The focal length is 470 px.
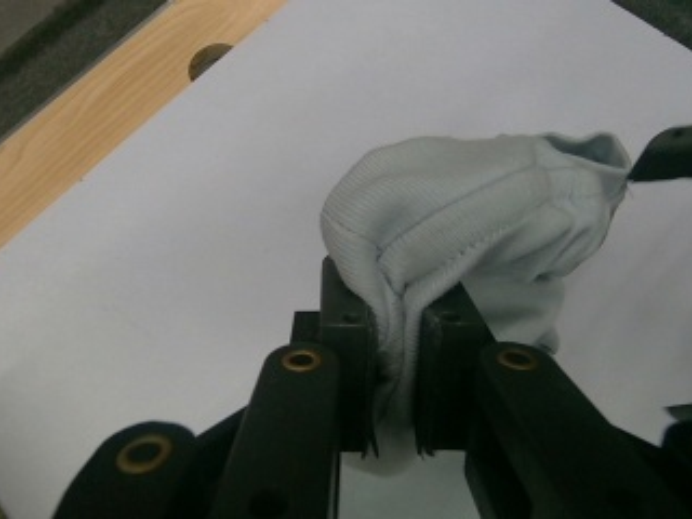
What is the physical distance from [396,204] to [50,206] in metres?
0.35

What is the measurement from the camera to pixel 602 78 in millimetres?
356

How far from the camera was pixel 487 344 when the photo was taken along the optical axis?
0.264 feet

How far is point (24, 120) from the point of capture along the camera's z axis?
1.12 m

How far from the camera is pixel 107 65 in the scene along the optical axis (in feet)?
1.34

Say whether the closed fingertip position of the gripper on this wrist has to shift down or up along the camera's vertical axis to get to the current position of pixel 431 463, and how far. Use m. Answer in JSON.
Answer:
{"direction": "down", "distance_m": 0.118}

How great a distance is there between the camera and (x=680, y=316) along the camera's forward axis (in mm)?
305

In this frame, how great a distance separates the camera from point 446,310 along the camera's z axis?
8.5cm

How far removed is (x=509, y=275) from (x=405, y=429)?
0.05m

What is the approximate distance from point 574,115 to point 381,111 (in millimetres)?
141

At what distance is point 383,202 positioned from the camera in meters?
0.09

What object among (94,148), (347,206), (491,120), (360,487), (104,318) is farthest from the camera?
(94,148)

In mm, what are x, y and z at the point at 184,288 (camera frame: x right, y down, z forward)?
(-115, 21, 329)

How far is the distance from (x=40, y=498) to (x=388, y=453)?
1.021ft

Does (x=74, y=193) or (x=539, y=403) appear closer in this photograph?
(x=539, y=403)

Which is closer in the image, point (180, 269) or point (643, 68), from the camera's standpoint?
point (180, 269)

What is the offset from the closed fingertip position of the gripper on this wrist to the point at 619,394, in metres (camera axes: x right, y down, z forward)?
(0.163, 0.076, 0.181)

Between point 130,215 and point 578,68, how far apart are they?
0.36 meters

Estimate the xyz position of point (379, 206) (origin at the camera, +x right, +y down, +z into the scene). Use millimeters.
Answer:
(6, -10, 91)

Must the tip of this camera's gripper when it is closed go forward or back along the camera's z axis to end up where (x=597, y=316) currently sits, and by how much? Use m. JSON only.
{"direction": "forward", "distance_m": 0.195}

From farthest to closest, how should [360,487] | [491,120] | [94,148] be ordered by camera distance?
1. [94,148]
2. [491,120]
3. [360,487]

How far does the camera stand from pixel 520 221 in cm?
9.5

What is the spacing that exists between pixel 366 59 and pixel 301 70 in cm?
5.2

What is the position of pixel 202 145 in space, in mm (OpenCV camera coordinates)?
(-112, -88, 359)

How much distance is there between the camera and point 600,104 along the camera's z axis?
0.35 metres

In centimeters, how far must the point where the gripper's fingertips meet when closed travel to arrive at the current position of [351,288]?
2.1

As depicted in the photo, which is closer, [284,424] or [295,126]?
[284,424]
